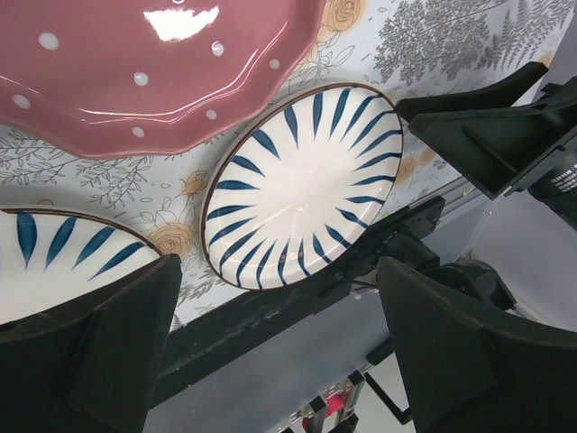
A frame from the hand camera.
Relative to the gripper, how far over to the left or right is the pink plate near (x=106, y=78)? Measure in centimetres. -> 8.3cm to the left.
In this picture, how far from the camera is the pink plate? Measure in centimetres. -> Roughly 16.8cm.
